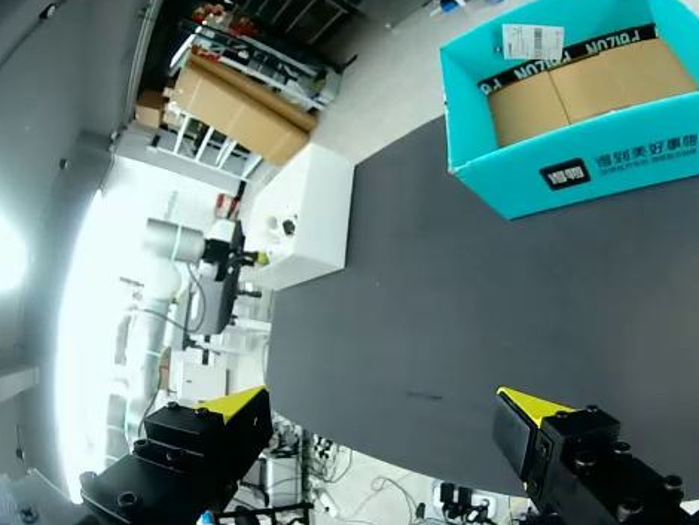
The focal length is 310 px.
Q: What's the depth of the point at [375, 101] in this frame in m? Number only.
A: 2.49
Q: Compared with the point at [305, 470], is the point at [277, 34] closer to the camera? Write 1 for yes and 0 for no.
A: 0
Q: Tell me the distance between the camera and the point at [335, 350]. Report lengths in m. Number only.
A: 0.70
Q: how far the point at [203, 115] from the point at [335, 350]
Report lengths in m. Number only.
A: 3.72
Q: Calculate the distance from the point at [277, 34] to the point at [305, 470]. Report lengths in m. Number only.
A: 4.33
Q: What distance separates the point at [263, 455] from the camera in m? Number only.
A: 1.77
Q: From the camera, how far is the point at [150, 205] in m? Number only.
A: 4.27
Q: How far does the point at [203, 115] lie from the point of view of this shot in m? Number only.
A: 3.27
